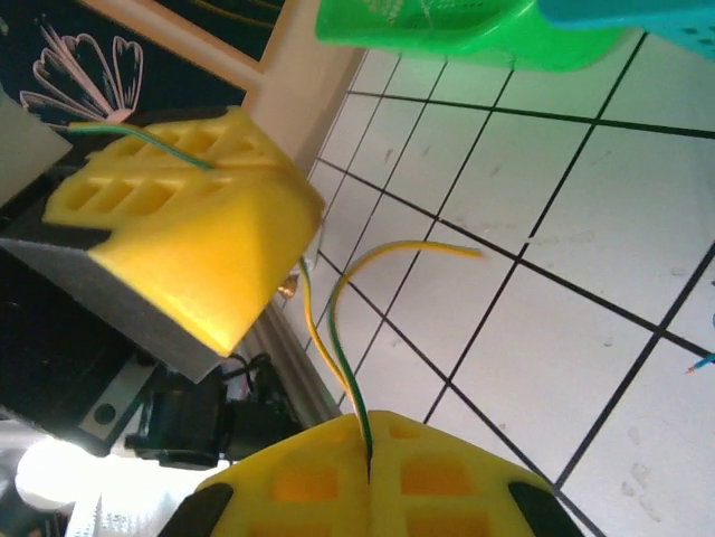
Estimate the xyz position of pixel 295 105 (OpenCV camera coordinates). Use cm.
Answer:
(-9.4, -25.4, 67.0)

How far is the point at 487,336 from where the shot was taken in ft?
0.994

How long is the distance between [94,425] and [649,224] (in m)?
0.269

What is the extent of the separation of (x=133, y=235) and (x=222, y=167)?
0.072ft

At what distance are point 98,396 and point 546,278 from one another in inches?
9.80

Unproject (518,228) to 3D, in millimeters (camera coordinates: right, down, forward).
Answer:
(113, -31, 308)

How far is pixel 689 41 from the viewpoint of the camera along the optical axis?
20.0cm

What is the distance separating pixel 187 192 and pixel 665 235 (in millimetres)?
241

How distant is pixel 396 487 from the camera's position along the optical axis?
0.207 ft

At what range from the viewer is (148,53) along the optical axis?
1.866ft

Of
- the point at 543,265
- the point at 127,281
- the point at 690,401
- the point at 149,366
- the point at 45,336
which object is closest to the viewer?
the point at 127,281

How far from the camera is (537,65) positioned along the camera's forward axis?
303 millimetres

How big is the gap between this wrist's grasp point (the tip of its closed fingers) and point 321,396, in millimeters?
364

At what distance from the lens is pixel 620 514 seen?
0.685 ft

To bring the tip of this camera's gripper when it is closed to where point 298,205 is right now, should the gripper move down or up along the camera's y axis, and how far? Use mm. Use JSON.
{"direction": "up", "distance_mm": 48}

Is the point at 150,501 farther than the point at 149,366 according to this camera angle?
Yes

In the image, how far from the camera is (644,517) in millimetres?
201

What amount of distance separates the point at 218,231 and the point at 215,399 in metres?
0.377

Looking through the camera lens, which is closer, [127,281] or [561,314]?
[127,281]

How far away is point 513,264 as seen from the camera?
30.2 cm

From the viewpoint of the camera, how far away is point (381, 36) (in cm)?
34.4

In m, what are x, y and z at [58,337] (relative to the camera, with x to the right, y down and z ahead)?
(-0.081, 0.017, 0.119)

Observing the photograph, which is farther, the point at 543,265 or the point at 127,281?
the point at 543,265

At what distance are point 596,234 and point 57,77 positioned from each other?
2.047ft

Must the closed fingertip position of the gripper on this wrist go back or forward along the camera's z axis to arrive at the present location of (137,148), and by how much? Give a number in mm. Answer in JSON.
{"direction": "forward", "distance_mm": 20}

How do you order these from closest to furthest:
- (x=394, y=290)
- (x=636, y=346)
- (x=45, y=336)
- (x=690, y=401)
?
(x=45, y=336), (x=690, y=401), (x=636, y=346), (x=394, y=290)

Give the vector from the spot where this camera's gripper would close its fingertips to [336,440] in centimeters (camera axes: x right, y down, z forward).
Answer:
(-0.6, -0.5, -1.5)
